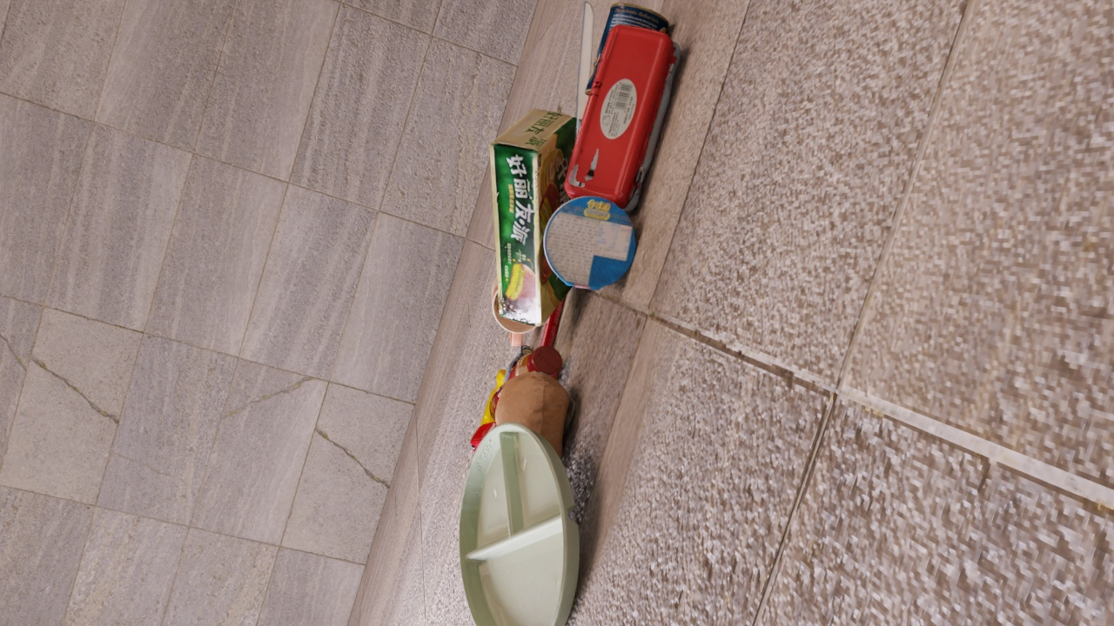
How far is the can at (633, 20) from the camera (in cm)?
98.2
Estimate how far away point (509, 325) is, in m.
1.19
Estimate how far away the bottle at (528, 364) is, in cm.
103.6
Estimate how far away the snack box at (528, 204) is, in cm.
96.9
